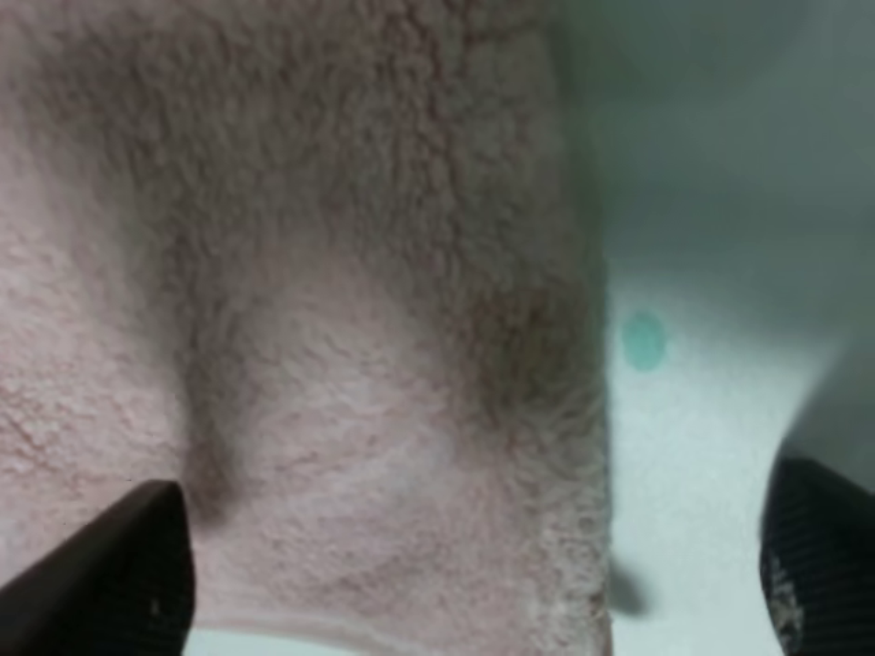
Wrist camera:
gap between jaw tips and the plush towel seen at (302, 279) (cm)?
Distance is 4.6 cm.
